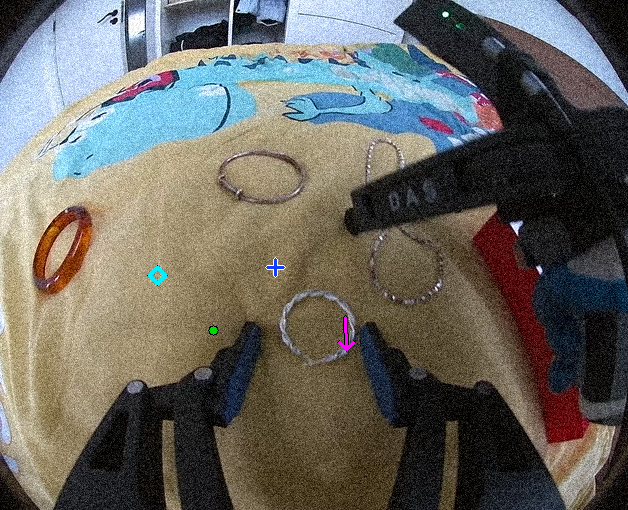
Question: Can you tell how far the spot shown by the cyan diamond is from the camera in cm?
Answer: 11.7 centimetres

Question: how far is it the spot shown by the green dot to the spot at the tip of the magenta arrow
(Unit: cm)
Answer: 6.7 centimetres

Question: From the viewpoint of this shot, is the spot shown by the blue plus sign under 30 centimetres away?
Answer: yep

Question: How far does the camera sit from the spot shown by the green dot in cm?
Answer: 10.8 centimetres

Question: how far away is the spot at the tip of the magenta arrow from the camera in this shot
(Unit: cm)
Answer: 11.4 centimetres

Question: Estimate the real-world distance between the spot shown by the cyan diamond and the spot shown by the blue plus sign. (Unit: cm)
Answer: 6.8 centimetres

